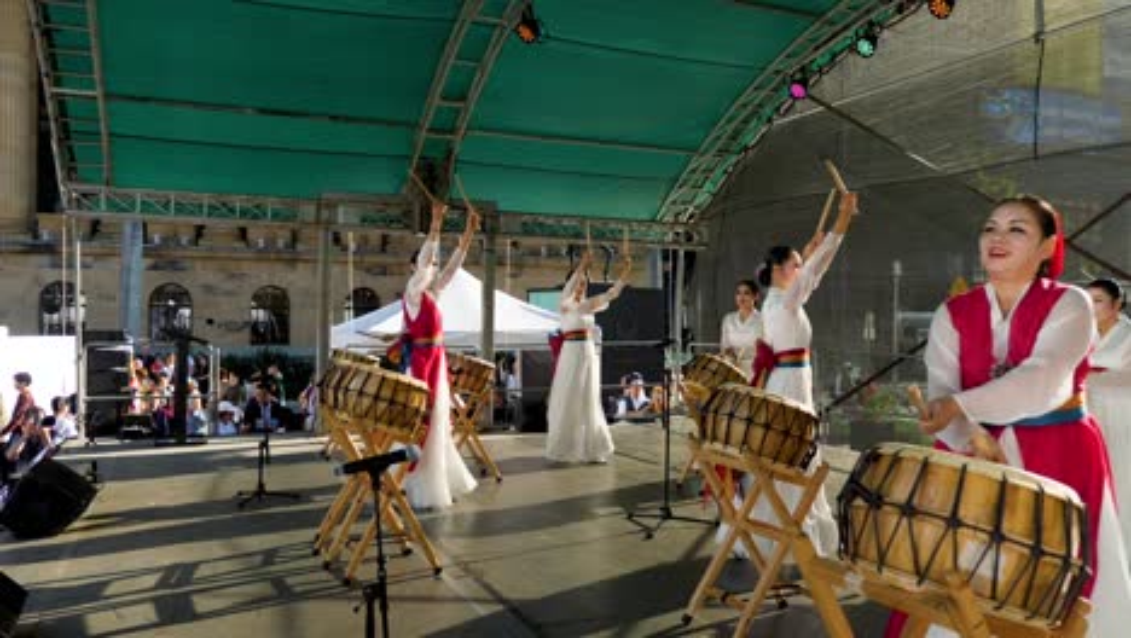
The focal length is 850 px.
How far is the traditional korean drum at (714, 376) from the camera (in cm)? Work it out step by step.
Opposite edges: (683, 381), (747, 381)
True size across the view ~ 38.6 cm
Size in the image = 747 - 683 = 64 px
Depth = focal length * true size / size in the image = 850 * 38.6 / 64 = 512.7 cm
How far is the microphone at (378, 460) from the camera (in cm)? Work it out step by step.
Opposite edges: (337, 474), (420, 450)
True size across the view ~ 28.7 cm
Size in the image = sqrt((420 - 337)**2 + (474 - 450)**2) = 86 px
Depth = focal length * true size / size in the image = 850 * 28.7 / 86 = 283.7 cm
